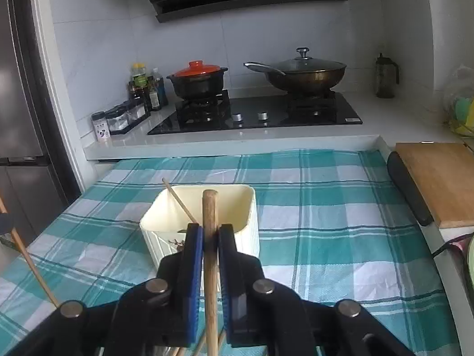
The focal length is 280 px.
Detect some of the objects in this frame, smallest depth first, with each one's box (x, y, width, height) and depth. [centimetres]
cream plastic container: [140, 184, 120, 85]; 44.1 cm
black pot: [168, 67, 60, 33]; 104.5 cm
black gas stove: [148, 91, 214, 44]; 108.0 cm

